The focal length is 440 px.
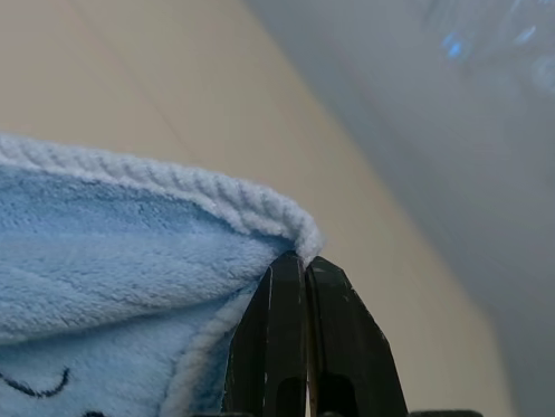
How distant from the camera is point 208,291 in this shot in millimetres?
133

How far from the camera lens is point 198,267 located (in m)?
0.133

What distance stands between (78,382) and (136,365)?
1.7 cm

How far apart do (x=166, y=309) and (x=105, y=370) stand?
25 mm

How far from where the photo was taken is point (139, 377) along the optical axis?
0.125m

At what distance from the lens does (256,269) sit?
0.134 metres

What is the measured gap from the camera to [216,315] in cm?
13.6

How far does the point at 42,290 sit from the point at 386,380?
0.096 meters

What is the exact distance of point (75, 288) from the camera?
0.123 meters

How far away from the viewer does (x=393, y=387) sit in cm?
7.9

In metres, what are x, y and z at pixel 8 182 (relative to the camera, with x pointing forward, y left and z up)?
(0.132, 0.084, 0.008)

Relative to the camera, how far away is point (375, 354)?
8.7cm

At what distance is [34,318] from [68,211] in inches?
1.39

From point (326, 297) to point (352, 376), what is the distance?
27 mm

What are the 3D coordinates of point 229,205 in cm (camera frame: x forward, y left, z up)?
(13.9, 1.5, 0.1)

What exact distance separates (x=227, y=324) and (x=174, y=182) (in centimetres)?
4.8

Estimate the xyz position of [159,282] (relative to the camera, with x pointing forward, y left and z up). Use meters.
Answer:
(0.129, 0.035, -0.022)

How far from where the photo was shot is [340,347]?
8.9 centimetres
